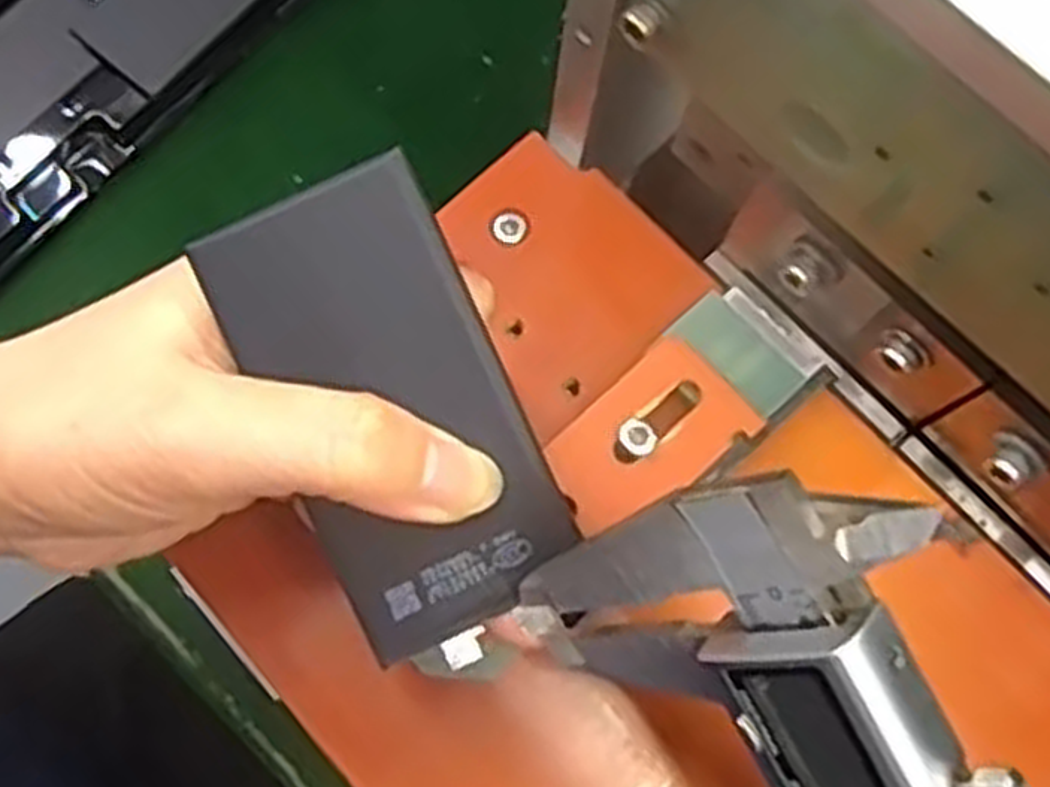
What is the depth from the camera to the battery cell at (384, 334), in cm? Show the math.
Edge pixels: (295, 194), (495, 618)
True span across the line of sight: about 8.7 cm
Span in the image = sqrt((495 - 295)^2 + (618 - 194)^2) = 469 px
Focal length: about 1180 px
Distance = focal length * true span / span in the image = 1180 * 8.7 / 469 = 21.9 cm
